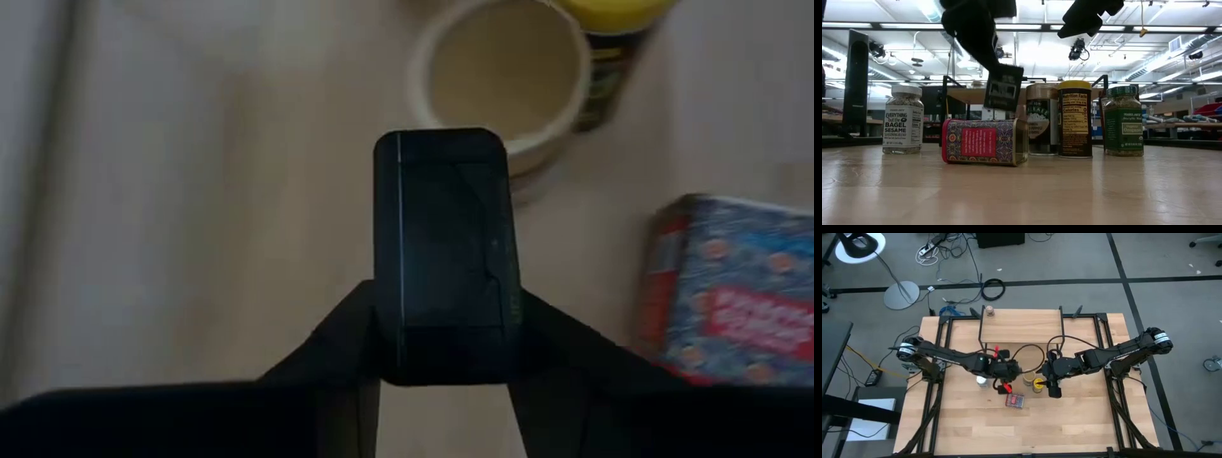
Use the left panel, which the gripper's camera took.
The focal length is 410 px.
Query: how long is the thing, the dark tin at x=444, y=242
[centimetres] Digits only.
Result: 5.6
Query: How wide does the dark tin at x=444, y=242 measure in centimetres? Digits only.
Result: 3.0
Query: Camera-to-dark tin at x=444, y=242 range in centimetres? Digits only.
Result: 8.8
